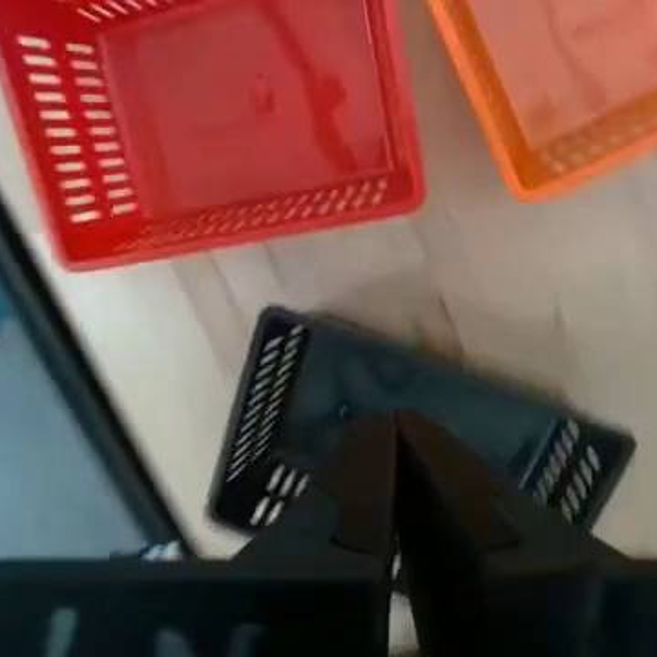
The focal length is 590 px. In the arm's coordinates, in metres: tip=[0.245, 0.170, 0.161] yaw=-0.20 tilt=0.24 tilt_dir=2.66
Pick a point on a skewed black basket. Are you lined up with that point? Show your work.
Skewed black basket: at (329, 375)
Where the gripper would land: (451, 263)
Offset right in the image ~ -0.057 m
Offset up in the image ~ -0.057 m
Image right, in the arm's axes = (cos(yaw), sin(yaw)) = (cos(-0.20), sin(-0.20)) = (0.980, -0.199)
Image up, in the arm's axes = (-sin(yaw), cos(yaw)) = (0.199, 0.980)
Move = offset right * image right + offset up * image up = -0.057 * (0.980, -0.199) + (-0.057) * (0.199, 0.980) = (-0.067, -0.045) m
Target = tip + move = (0.245, 0.170) + (-0.067, -0.045) = (0.178, 0.125) m
Length of the move = sqrt((-0.067)**2 + (-0.045)**2) = 0.081 m
Lined up (within 0.02 m)? 0.081 >= 0.02, so no
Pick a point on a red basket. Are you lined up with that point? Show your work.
Red basket: at (210, 112)
Where the gripper would land: (451, 263)
Offset right in the image ~ -0.114 m
Offset up in the image ~ 0.067 m
Image right, in the arm's axes = (cos(yaw), sin(yaw)) = (cos(-0.20), sin(-0.20)) = (0.980, -0.199)
Image up, in the arm's axes = (-sin(yaw), cos(yaw)) = (0.199, 0.980)
Move = offset right * image right + offset up * image up = -0.114 * (0.980, -0.199) + 0.067 * (0.199, 0.980) = (-0.098, 0.088) m
Target = tip + move = (0.245, 0.170) + (-0.098, 0.088) = (0.147, 0.258) m
Length of the move = sqrt((-0.098)**2 + 0.088**2) = 0.132 m
Lined up (within 0.02 m)? 0.132 >= 0.02, so no
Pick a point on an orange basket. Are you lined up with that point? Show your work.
Orange basket: at (601, 75)
Where the gripper would land: (451, 263)
Offset right in the image ~ 0.055 m
Offset up in the image ~ 0.080 m
Image right, in the arm's axes = (cos(yaw), sin(yaw)) = (cos(-0.20), sin(-0.20)) = (0.980, -0.199)
Image up, in the arm's axes = (-sin(yaw), cos(yaw)) = (0.199, 0.980)
Move = offset right * image right + offset up * image up = 0.055 * (0.980, -0.199) + 0.080 * (0.199, 0.980) = (0.070, 0.067) m
Target = tip + move = (0.245, 0.170) + (0.070, 0.067) = (0.315, 0.237) m
Length of the move = sqrt(0.070**2 + 0.067**2) = 0.097 m
Lined up (within 0.02 m)? 0.097 >= 0.02, so no
